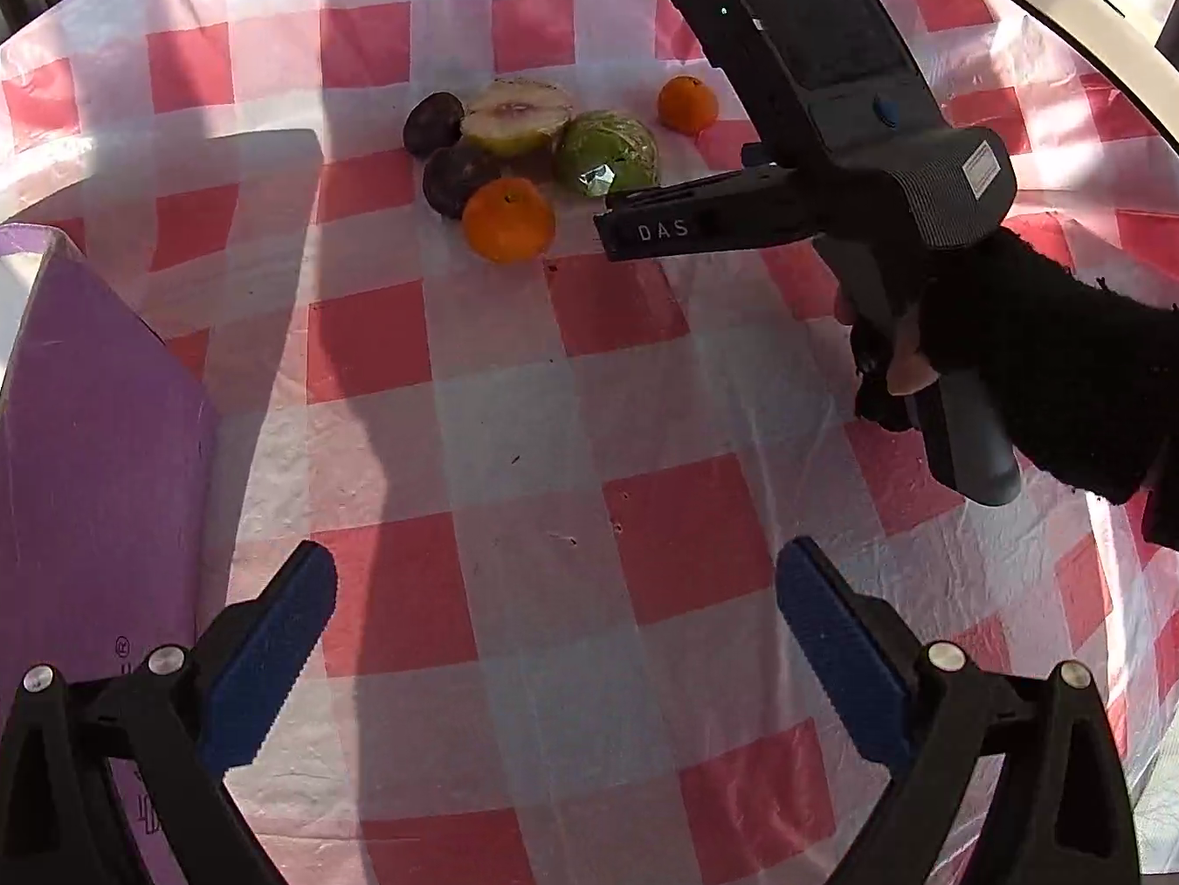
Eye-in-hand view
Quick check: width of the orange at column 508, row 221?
approx. 1.5 inches

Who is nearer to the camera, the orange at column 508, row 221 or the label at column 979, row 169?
the label

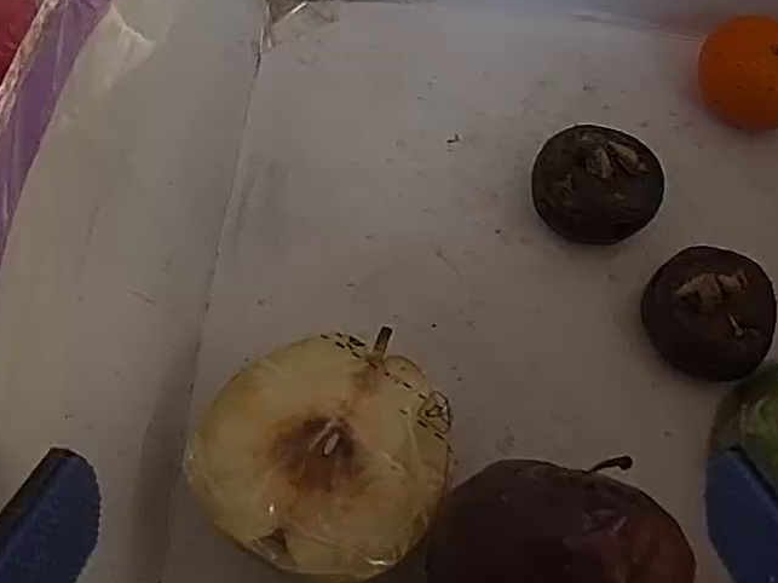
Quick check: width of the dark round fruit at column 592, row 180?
approx. 1.6 inches

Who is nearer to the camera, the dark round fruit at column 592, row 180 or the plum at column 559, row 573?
the plum

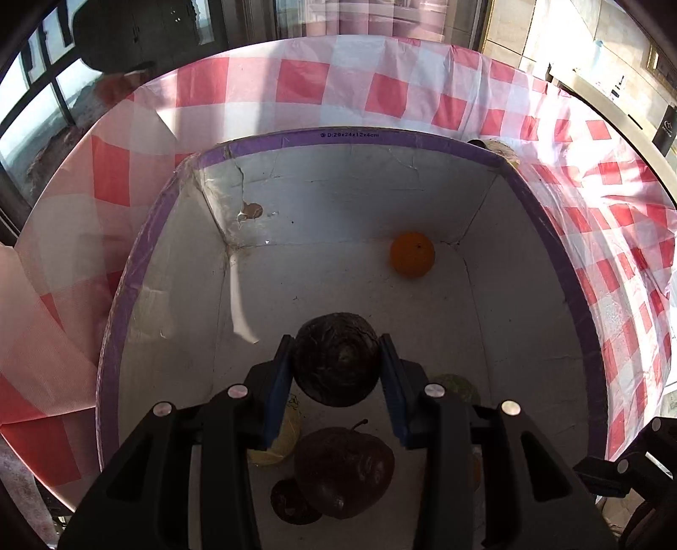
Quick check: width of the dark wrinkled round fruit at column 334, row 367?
approx. 1.4 inches

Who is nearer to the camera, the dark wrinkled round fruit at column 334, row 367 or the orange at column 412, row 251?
the dark wrinkled round fruit

